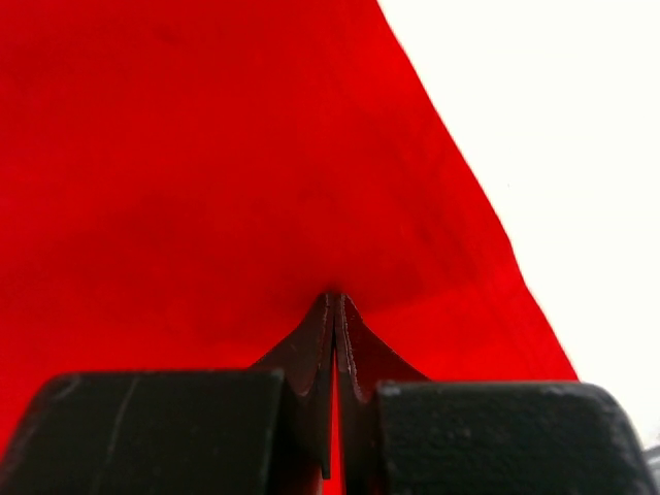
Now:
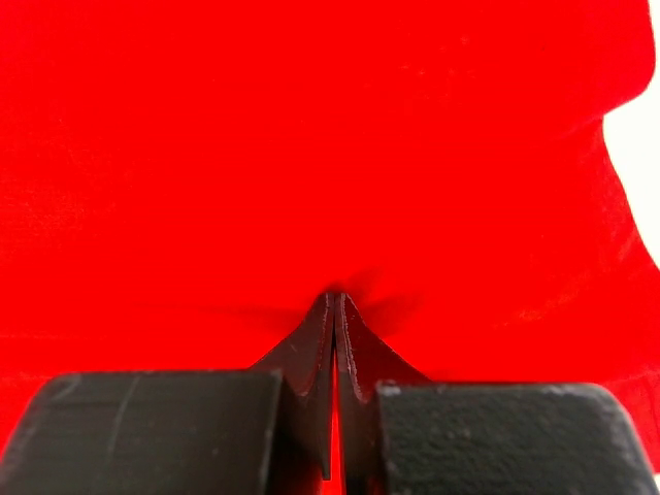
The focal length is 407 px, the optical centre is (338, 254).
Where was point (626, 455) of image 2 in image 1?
on the gripper
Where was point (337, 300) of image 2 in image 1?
on the gripper
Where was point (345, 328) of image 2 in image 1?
on the gripper
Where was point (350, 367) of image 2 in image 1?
on the gripper
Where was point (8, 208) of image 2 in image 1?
out of view
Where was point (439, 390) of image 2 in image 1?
on the gripper
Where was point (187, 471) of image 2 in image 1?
on the gripper
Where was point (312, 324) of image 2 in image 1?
on the gripper
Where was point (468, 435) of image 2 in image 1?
on the gripper
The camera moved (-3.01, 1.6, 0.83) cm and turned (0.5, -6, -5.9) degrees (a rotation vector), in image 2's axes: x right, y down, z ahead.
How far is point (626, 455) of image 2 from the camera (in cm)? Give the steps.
Match in image 1: it moves with the camera, so can't triangulate
Depth by eye ≈ 3.0 cm
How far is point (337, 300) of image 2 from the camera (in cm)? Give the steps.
Match in image 1: it moves with the camera, so can't triangulate
Depth by eye ≈ 13.4 cm
